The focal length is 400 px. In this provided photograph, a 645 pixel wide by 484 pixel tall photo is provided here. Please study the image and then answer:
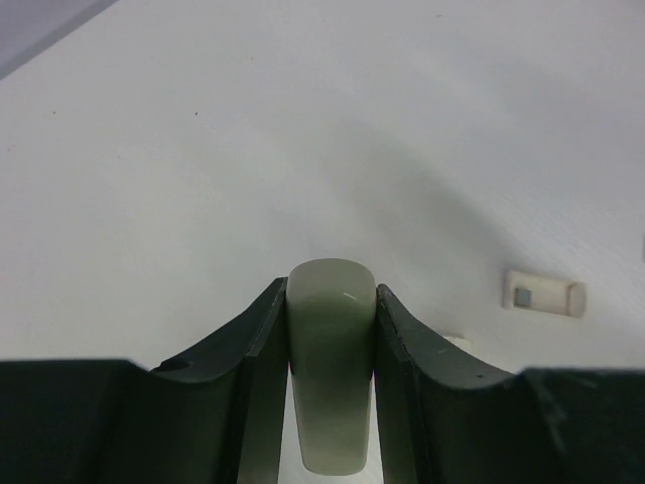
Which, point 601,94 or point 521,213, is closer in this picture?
point 521,213

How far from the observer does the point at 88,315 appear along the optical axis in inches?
12.21

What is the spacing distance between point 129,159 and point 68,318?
0.467ft

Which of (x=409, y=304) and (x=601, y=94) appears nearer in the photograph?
(x=409, y=304)

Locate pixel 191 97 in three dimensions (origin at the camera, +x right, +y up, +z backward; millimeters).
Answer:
(-127, 136, -365)

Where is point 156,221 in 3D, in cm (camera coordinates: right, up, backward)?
(-14.5, 1.8, -33.2)

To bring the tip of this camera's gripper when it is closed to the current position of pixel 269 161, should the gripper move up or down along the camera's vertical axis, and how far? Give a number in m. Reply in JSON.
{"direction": "up", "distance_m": 0.090}

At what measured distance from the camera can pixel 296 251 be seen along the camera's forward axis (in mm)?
322

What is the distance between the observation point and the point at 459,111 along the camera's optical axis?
0.36 m

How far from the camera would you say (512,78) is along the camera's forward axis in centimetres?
36.6

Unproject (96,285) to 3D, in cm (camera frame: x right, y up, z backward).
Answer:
(-18.8, -3.5, -31.7)

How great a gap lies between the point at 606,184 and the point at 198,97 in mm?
372

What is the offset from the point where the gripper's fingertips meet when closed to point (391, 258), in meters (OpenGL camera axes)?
(0.051, 0.006, -0.170)

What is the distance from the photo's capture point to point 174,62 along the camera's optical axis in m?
0.38

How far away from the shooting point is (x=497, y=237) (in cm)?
32.3

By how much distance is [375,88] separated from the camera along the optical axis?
0.36 m

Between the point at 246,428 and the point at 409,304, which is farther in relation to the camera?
the point at 409,304

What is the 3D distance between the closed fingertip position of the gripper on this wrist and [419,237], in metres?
0.19

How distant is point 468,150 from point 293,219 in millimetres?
165

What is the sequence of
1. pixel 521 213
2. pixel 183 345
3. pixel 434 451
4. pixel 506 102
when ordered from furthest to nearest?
pixel 506 102 → pixel 521 213 → pixel 183 345 → pixel 434 451

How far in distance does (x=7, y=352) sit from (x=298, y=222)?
249 mm

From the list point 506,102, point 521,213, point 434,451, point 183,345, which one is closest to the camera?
point 434,451

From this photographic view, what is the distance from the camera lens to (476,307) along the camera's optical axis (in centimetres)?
30.7

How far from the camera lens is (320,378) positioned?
4.91 inches

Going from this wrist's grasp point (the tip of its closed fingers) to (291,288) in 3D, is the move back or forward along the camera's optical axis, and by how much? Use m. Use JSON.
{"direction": "back", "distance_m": 0.033}

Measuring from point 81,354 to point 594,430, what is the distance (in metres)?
0.35

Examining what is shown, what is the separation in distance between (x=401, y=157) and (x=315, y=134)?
79 millimetres
